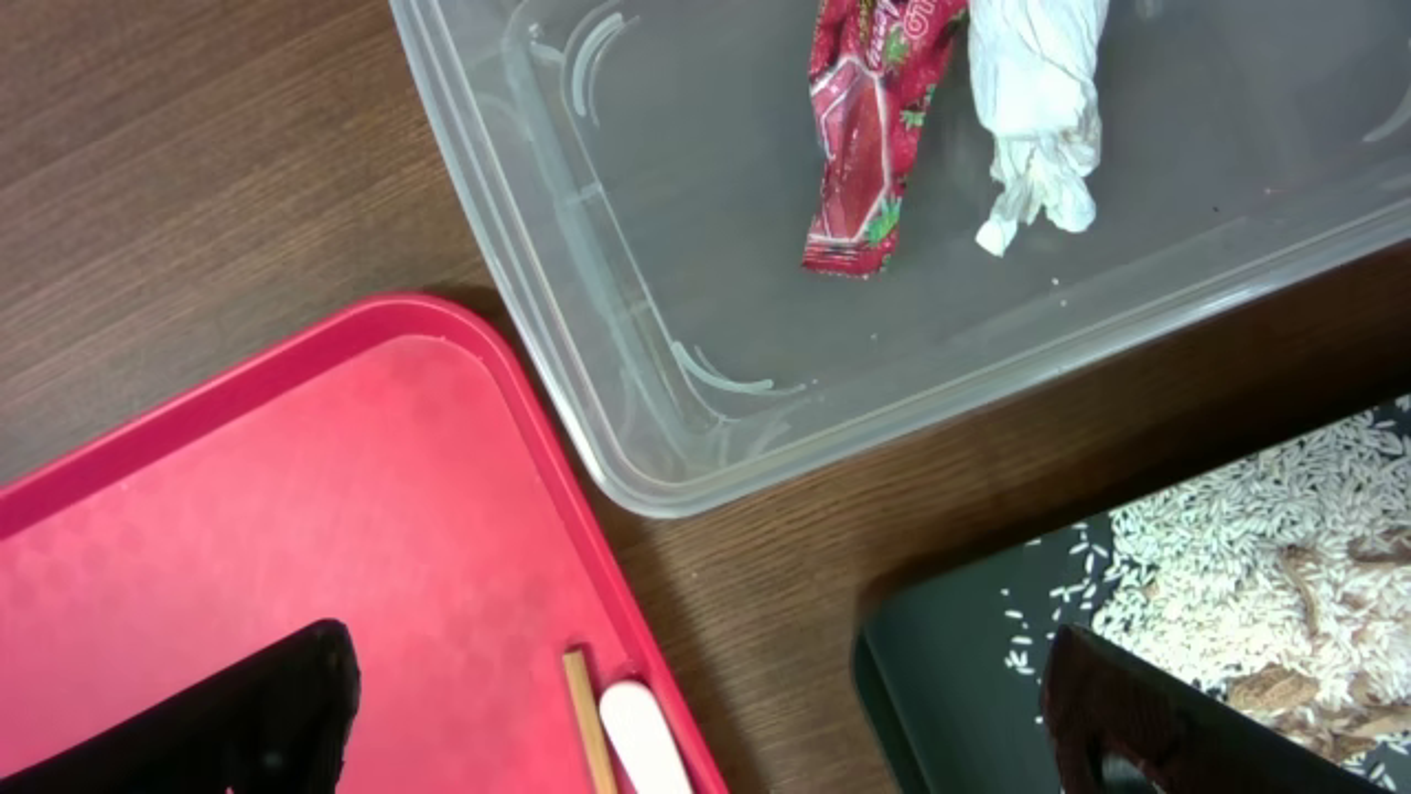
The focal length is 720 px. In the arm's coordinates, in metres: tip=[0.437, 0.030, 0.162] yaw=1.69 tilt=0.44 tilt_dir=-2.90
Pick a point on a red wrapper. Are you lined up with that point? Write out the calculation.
Red wrapper: pixel (885, 40)
Where the gripper would land: (726, 494)
Error right in the picture ≈ 0.052 m
Error up in the picture ≈ 0.153 m
Picture right, in the arm's axes = (cos(yaw), sin(yaw)) = (cos(1.69), sin(1.69)) = (-0.119, 0.993)
Picture up, in the arm's axes = (-sin(yaw), cos(yaw)) = (-0.993, -0.119)
Move = error right × picture right + error up × picture up = 0.052 × (-0.119, 0.993) + 0.153 × (-0.993, -0.119) = (-0.158, 0.033) m
New position = tip + move = (0.437, 0.030) + (-0.158, 0.033) = (0.279, 0.063) m
Distance to move = √((-0.158)² + 0.033²) = 0.161 m
Lined up (within 0.02 m)? 0.161 ≥ 0.02, so no
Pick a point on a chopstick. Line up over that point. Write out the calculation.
Chopstick: pixel (576, 669)
Where the gripper would land: (726, 494)
Error right in the picture ≈ -0.055 m
Error up in the picture ≈ -0.065 m
Picture right, in the arm's axes = (cos(yaw), sin(yaw)) = (cos(1.69), sin(1.69)) = (-0.119, 0.993)
Picture up, in the arm's axes = (-sin(yaw), cos(yaw)) = (-0.993, -0.119)
Move = error right × picture right + error up × picture up = -0.055 × (-0.119, 0.993) + (-0.065) × (-0.993, -0.119) = (0.071, -0.047) m
New position = tip + move = (0.437, 0.030) + (0.071, -0.047) = (0.508, -0.017) m
Distance to move = √(0.071² + (-0.047)²) = 0.085 m
Already lined up (within 0.02 m)? 0.085 ≥ 0.02, so no
